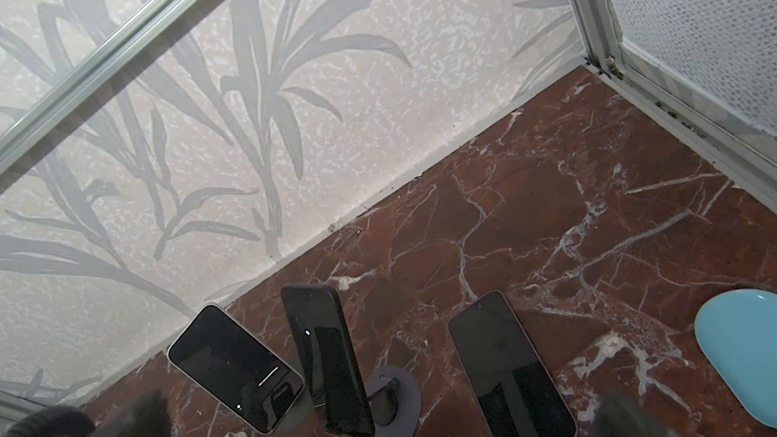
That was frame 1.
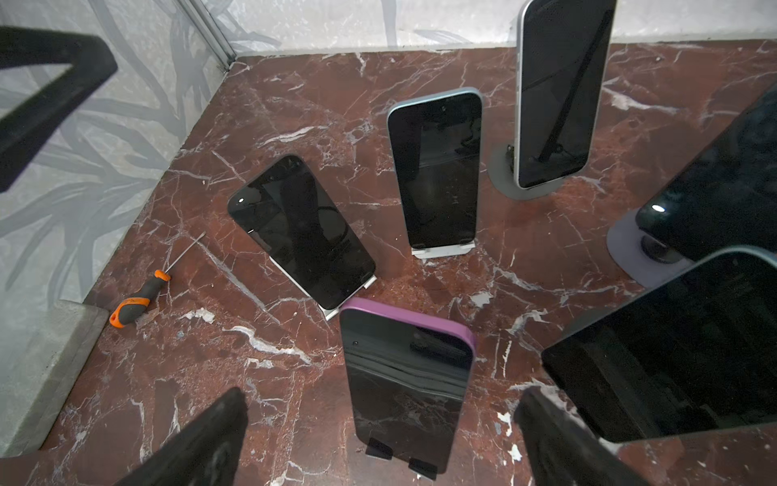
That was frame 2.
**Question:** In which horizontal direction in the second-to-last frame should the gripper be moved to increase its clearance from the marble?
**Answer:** Left.

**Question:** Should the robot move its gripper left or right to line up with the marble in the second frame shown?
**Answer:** Left.

